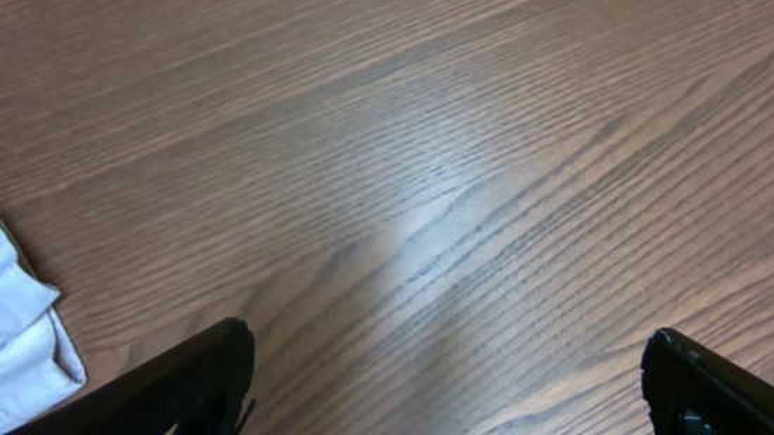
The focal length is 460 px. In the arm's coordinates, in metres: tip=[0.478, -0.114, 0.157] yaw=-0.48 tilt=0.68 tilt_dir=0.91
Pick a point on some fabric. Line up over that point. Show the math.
Fabric: pixel (42, 369)
Where the gripper would land: (408, 304)
Offset right in the image ≈ -0.172 m
Offset up in the image ≈ -0.030 m
Image right, in the arm's axes = (cos(yaw), sin(yaw)) = (cos(-0.48), sin(-0.48)) = (0.887, -0.462)
Image up, in the arm's axes = (-sin(yaw), cos(yaw)) = (0.462, 0.887)
Move = offset right × image right + offset up × image up = -0.172 × (0.887, -0.462) + (-0.030) × (0.462, 0.887) = (-0.166, 0.053) m
New position = tip + move = (0.478, -0.114) + (-0.166, 0.053) = (0.312, -0.061) m
Length of the move = √((-0.166)² + 0.053²) = 0.174 m
Already lined up (within 0.02 m)? 0.174 ≥ 0.02, so no
